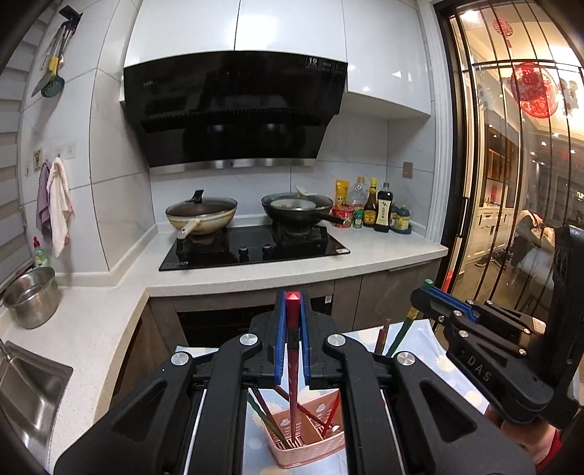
The lidded wok seen at (202, 216) — depth in m?
Looks like 0.796 metres.
The lidded wok seen at (202, 216) to the blue dotted tablecloth seen at (434, 351), how far in m?
Somewhere around 0.884 metres.
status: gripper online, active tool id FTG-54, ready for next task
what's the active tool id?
FTG-54
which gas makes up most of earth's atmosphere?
nitrogen
Depth check: which is nearer the camera, the black hob seen at (252, 250) or the blue dotted tablecloth seen at (434, 351)?
It looks like the blue dotted tablecloth is nearer.
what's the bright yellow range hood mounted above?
the hood is black, and it's above the hob
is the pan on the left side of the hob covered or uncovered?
it's covered with a lid.
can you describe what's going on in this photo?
it's a kitchen with a pale countertop, a cooking area with two pans, and some bottles off to the right. black gripper jaws are in the foreground, near a small holder with sticks in it on a patterned cloth. a glass door on the right has red decorations on it.
